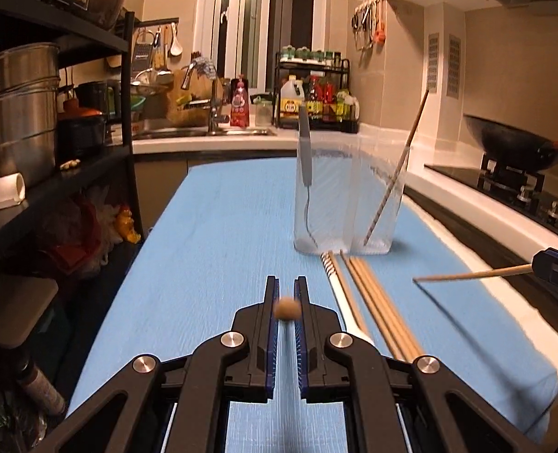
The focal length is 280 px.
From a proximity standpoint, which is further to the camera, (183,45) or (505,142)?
(183,45)

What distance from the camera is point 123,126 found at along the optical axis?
0.84 m

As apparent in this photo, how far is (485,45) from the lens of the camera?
767 mm

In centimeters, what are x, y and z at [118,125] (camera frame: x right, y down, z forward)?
(-68.4, -41.5, 100.3)

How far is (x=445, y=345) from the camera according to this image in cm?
21.9

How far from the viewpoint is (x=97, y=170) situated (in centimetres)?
63.7

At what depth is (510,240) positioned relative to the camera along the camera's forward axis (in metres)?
0.35

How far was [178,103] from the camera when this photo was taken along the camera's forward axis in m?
1.17

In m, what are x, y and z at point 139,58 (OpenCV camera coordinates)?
(-0.774, -0.903, 1.210)

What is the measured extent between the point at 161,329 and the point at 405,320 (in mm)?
240

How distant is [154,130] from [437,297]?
4.869ft

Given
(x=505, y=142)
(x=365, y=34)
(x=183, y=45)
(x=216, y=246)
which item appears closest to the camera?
(x=216, y=246)

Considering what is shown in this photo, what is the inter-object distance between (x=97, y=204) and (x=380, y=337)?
3.397 feet

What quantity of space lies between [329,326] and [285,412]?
13.0 centimetres

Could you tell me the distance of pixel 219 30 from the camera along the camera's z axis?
1.34m

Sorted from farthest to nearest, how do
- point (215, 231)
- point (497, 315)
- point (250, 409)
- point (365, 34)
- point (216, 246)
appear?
1. point (365, 34)
2. point (215, 231)
3. point (216, 246)
4. point (497, 315)
5. point (250, 409)

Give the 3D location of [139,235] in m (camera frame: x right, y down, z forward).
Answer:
(-0.548, 0.040, 1.021)

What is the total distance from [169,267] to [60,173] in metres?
0.48

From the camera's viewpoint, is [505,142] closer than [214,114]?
Yes

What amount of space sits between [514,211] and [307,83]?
4.041 ft

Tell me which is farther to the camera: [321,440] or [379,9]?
[379,9]

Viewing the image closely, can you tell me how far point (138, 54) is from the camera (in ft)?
3.93

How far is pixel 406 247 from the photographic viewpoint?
1.306ft
